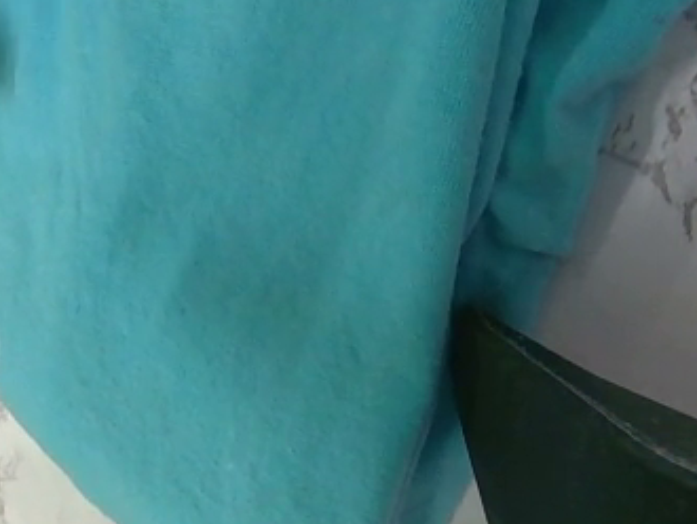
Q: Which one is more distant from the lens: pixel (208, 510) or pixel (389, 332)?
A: pixel (208, 510)
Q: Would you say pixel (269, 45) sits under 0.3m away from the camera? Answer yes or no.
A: yes
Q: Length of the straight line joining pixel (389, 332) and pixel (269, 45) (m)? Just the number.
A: 0.052
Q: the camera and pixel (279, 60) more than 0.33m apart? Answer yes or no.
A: no
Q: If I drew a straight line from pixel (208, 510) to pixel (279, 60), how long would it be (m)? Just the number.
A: 0.088
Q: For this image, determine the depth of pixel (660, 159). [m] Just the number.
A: 0.134
